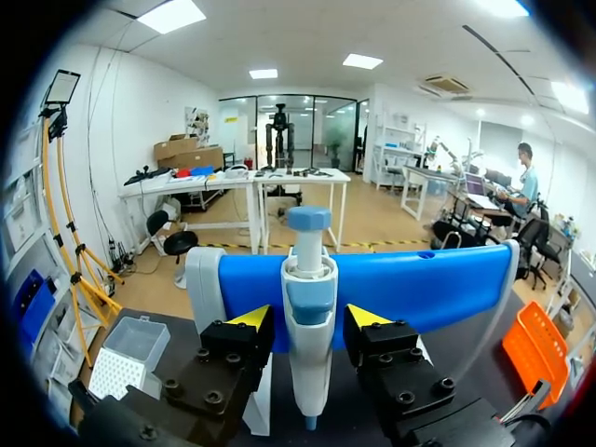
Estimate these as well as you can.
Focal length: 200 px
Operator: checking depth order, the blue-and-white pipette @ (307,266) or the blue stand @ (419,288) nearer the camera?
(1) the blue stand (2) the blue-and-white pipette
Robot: (2)
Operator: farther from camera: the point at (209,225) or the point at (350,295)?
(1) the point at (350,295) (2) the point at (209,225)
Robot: (2)
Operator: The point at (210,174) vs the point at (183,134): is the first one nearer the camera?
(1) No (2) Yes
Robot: (2)
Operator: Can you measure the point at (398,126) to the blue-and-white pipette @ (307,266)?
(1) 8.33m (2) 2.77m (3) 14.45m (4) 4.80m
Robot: (4)
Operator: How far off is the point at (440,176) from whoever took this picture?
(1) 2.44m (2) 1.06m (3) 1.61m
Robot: (1)
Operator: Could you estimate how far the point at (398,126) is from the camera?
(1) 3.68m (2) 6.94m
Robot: (1)
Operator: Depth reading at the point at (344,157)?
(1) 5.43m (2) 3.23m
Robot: (1)
